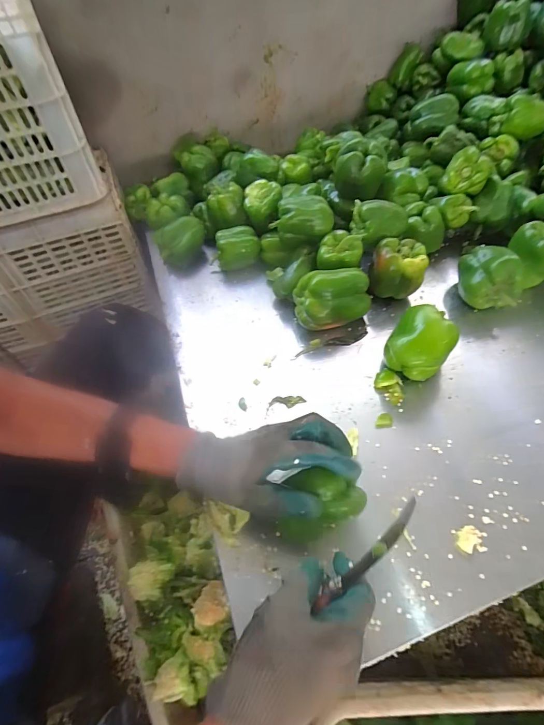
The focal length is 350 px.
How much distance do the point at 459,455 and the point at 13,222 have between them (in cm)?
86.3

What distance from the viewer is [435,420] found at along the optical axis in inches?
19.41

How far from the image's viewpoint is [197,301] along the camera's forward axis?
679 mm

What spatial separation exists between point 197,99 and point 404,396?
1.036 m

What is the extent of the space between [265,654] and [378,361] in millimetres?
414

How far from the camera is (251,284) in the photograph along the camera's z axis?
706 millimetres

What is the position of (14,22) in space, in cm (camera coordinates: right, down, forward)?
(-37.0, -48.9, 50.0)

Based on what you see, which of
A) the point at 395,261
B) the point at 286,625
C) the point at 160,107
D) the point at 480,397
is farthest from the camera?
the point at 160,107

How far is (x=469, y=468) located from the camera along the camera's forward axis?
1.467 feet

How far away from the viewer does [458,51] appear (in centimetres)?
87.2

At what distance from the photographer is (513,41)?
82.6 centimetres

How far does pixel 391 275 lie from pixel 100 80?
89.2cm

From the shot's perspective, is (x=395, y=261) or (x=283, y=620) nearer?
(x=283, y=620)

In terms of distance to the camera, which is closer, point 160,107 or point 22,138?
point 22,138

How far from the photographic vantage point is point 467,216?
2.293ft

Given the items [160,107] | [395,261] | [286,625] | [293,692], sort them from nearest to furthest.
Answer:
[293,692]
[286,625]
[395,261]
[160,107]

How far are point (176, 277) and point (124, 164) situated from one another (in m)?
0.597

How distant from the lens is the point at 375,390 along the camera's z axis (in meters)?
0.532

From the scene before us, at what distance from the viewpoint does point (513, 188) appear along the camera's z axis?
0.714 metres

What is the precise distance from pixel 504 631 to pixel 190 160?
117.2 cm

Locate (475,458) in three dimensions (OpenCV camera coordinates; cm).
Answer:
(26.6, 12.5, 45.5)

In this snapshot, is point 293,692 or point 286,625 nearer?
point 293,692

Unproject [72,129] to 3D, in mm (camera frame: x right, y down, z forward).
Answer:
(-353, -411, 615)
